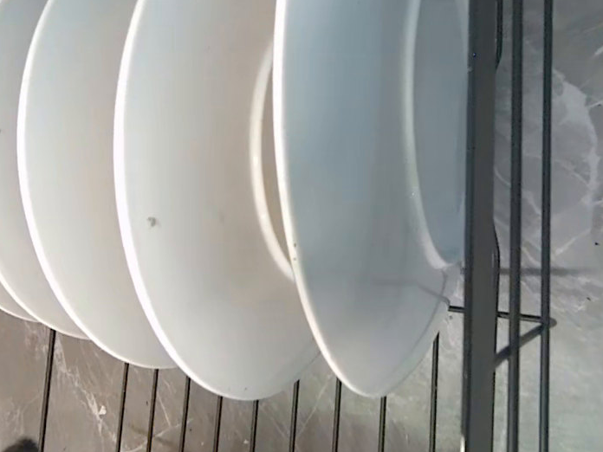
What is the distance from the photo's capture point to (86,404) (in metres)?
0.46

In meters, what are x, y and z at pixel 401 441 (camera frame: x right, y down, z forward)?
(0.050, 0.096, 0.300)

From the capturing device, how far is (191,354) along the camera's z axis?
172 millimetres

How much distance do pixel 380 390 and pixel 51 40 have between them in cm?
13.7

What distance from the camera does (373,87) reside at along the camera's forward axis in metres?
0.14

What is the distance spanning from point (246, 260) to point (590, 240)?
159 millimetres

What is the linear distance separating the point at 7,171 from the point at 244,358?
3.85 inches

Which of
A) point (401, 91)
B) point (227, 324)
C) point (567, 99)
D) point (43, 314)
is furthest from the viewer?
point (567, 99)

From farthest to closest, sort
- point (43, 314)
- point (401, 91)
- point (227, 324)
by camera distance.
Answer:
point (43, 314)
point (227, 324)
point (401, 91)

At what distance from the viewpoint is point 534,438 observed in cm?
26.0

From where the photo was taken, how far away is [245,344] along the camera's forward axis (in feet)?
0.58

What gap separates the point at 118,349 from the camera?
0.19 m

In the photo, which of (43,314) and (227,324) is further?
(43,314)

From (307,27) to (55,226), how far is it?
0.10 metres

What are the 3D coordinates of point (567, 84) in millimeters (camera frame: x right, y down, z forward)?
(121, -61, 251)

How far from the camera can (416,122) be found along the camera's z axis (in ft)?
0.51

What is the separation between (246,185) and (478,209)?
6.5 cm

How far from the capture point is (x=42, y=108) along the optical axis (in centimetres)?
17.5

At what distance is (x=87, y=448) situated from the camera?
451mm

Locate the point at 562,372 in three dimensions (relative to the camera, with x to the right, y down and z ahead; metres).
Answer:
(0.113, 0.058, 0.252)

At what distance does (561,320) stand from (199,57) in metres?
0.19

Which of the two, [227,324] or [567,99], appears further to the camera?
[567,99]

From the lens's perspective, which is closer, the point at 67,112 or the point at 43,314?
the point at 67,112
